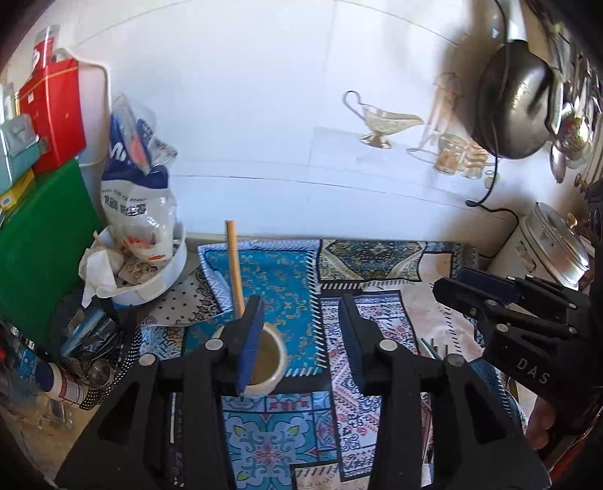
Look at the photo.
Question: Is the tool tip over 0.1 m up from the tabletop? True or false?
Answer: True

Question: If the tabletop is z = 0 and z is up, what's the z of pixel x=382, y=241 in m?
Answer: 0.064

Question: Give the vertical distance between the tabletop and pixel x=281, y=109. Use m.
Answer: 0.287

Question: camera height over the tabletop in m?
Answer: 0.355

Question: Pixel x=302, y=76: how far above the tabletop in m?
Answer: 0.340

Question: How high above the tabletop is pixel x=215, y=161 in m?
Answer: 0.200

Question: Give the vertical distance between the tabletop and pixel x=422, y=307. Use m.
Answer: 0.000

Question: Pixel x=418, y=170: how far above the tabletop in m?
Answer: 0.226

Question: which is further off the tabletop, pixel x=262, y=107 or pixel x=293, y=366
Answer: pixel x=262, y=107

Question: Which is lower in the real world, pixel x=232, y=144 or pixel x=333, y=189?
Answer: pixel x=333, y=189

